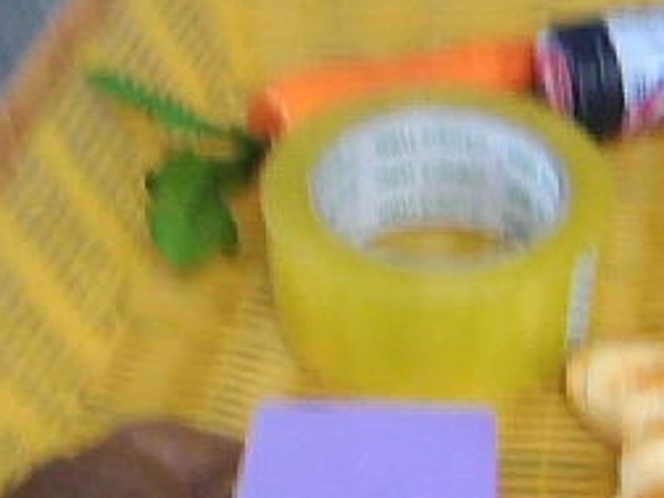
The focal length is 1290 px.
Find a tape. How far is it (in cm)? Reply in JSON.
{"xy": [436, 217], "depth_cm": 45.9}
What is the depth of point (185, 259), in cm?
42.7
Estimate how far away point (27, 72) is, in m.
0.404
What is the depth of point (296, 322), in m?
0.402
